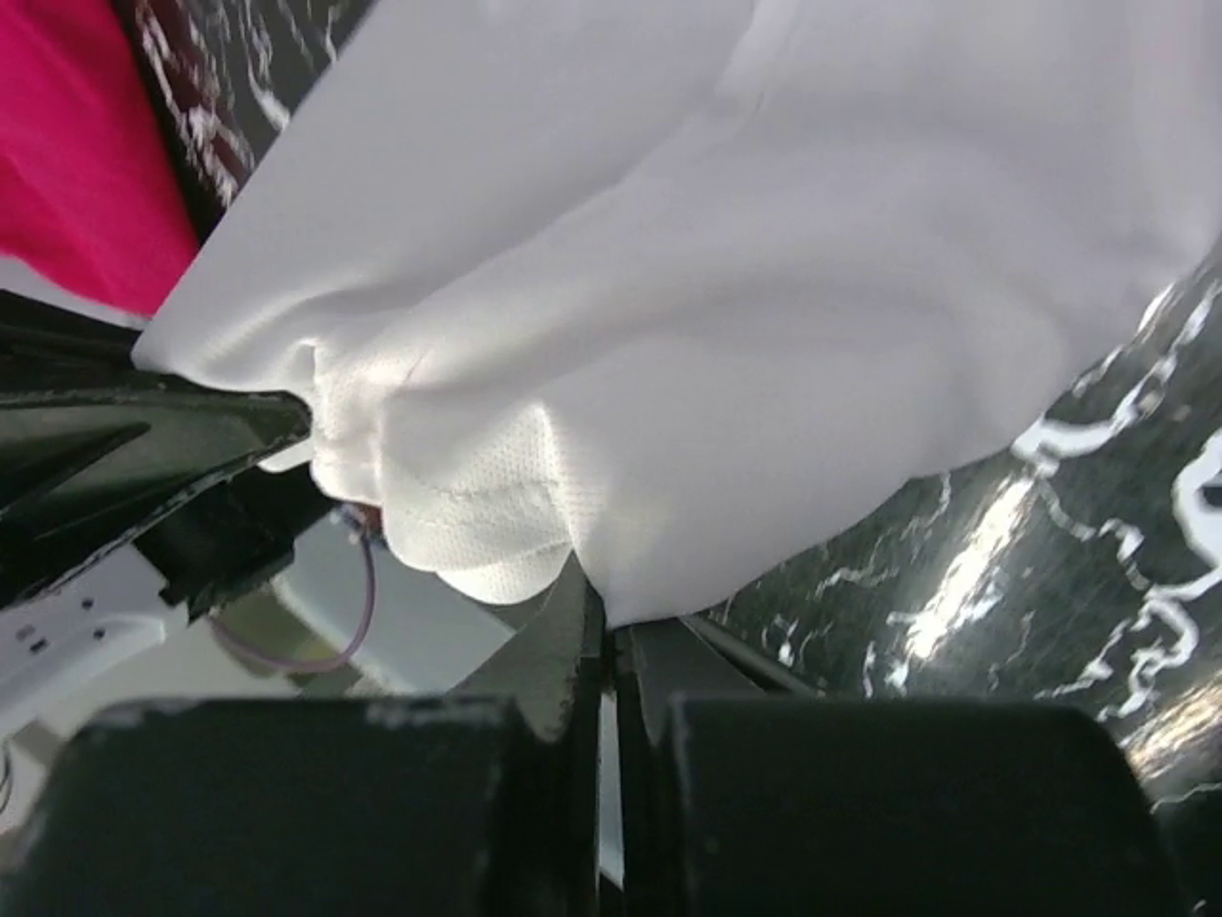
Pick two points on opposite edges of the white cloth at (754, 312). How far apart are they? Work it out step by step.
Real size ≈ 22.7 cm
Edges: (163, 312), (1140, 312)
Apparent size = 1140 − 163 = 977 px
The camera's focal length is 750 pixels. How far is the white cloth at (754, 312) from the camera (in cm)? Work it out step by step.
Depth = focal length × real size / apparent size = 750 × 22.7 / 977 = 17.4 cm
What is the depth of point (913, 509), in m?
0.253
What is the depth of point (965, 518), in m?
0.242
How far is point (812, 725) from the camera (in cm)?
3.3
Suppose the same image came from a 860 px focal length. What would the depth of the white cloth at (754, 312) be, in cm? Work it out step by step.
Depth = focal length × real size / apparent size = 860 × 22.7 / 977 = 20.0 cm
